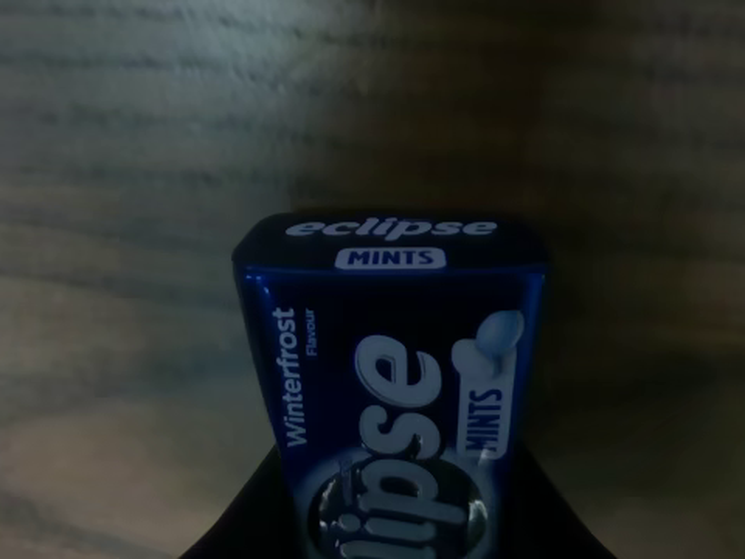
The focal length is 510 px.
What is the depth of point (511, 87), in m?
0.072
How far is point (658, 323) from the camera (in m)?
0.087
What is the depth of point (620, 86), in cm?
7.2
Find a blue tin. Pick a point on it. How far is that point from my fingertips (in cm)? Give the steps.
Where the fingertips would meet: at (416, 440), depth ≈ 9.9 cm
Blue tin: at (393, 387), depth ≈ 6.5 cm
Ahead = object depth - fingertip depth = 6.5 - 9.9 = -3.4 cm
Right of the fingertips ≈ -0.3 cm
Down from the fingertips ≈ -1.7 cm
Straight-line distance = √(ahead² + right² + down²) = √((-3.4)² + (-0.3)² + (-1.7)²) = 3.8 cm
